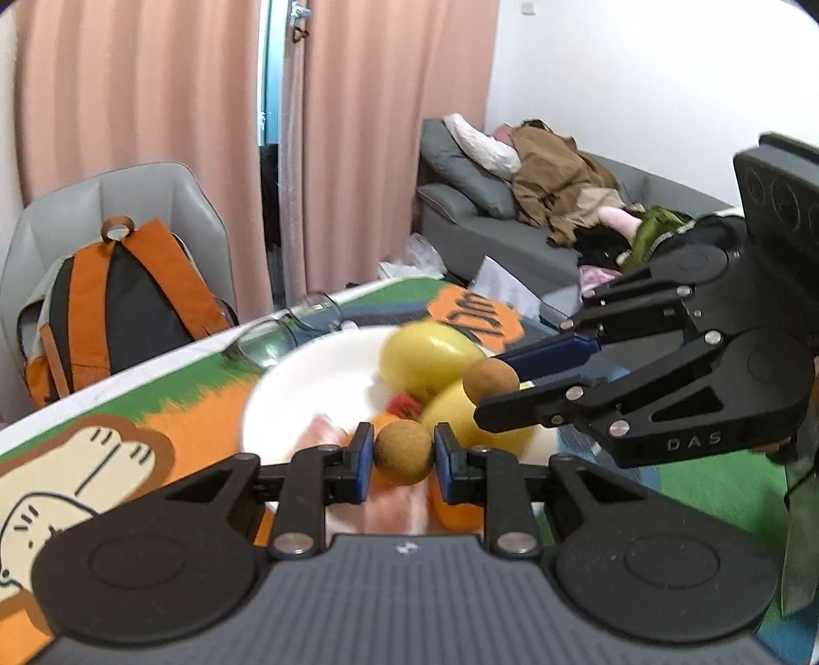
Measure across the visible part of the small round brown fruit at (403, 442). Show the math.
Physical span ≈ 2.6 cm
Endpoints: (403, 419), (403, 485)
Span in the image = 485 − 419 = 66 px
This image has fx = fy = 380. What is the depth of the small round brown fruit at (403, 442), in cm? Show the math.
Depth = focal length × physical span ÷ span in the image = 380 × 2.6 ÷ 66 = 15.0 cm
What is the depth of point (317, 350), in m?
0.290
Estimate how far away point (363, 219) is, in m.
1.787
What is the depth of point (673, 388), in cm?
11.5
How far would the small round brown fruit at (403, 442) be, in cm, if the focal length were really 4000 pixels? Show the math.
Depth = focal length × physical span ÷ span in the image = 4000 × 2.6 ÷ 66 = 157.6 cm
